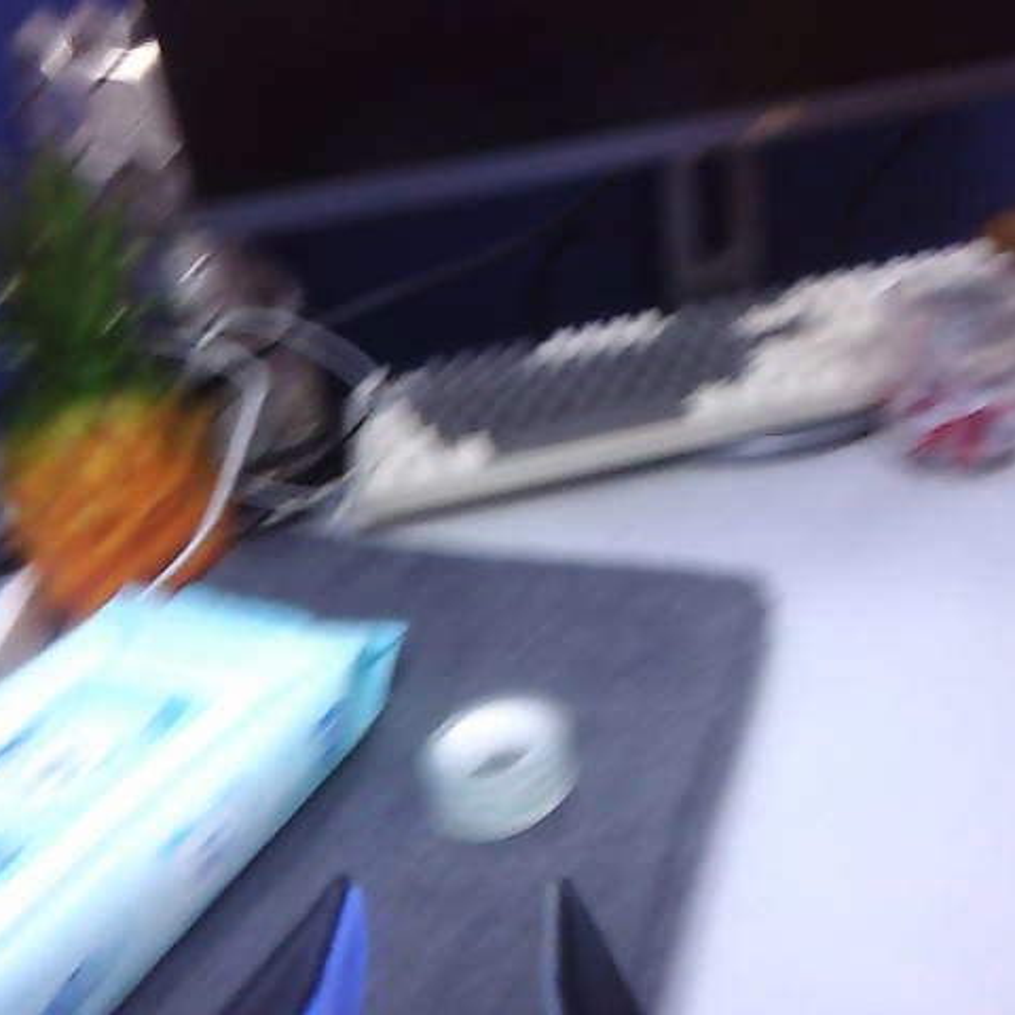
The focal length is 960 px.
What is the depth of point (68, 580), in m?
0.459
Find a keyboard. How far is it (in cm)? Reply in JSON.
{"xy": [798, 368], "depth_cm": 56.2}
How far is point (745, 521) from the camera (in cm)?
49.7
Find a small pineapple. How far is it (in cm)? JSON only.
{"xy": [108, 445], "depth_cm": 44.2}
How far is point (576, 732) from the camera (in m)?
0.337
